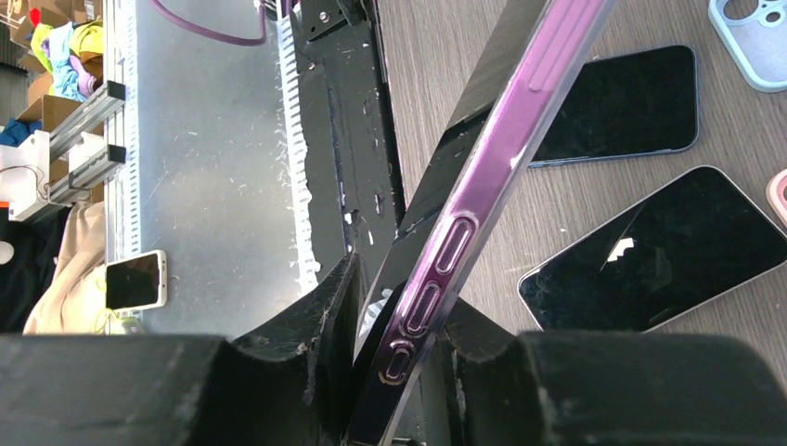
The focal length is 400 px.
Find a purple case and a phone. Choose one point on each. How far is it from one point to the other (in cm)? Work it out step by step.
Purple case: at (569, 22), depth ≈ 6.9 cm
Phone: at (692, 242), depth ≈ 24.4 cm
Difference in the image plane ≈ 15.9 cm
Depth difference = 24.4 - 6.9 = 17.5 cm
Distance = √(difference in the image plane² + depth difference²) = √(15.9² + 17.5²) = 23.6 cm
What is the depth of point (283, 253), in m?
0.443
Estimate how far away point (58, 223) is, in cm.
89.3
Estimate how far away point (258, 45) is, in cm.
49.4
